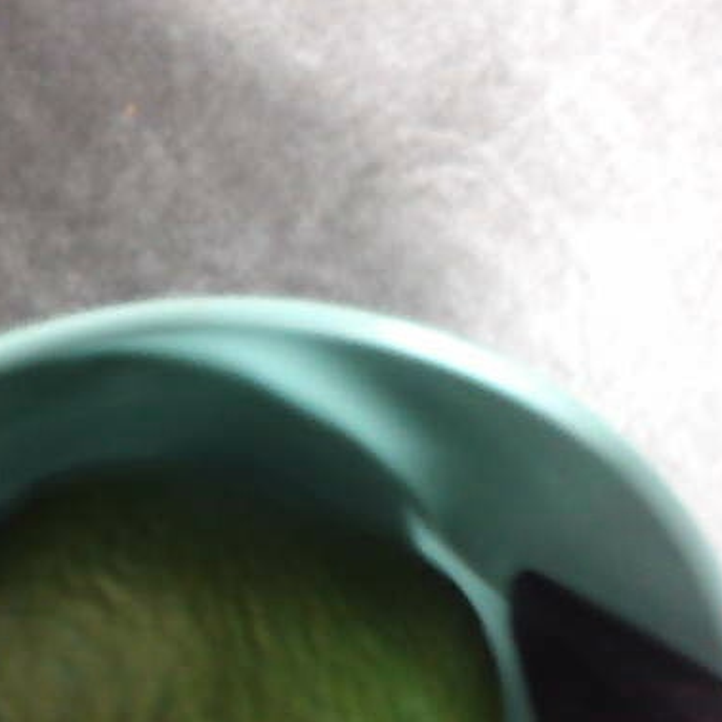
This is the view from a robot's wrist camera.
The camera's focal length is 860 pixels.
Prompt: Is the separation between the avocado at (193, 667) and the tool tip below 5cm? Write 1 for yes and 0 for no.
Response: 1

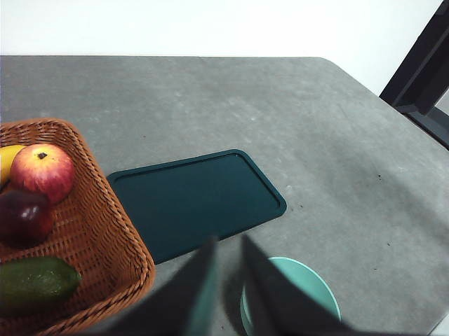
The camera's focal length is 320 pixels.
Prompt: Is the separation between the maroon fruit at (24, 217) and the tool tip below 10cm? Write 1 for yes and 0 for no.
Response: 0

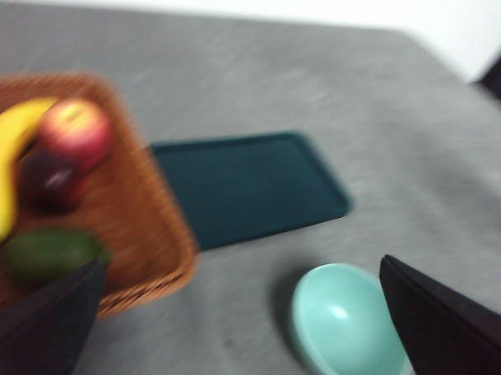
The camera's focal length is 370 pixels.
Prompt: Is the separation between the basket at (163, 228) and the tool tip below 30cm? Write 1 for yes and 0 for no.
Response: 1

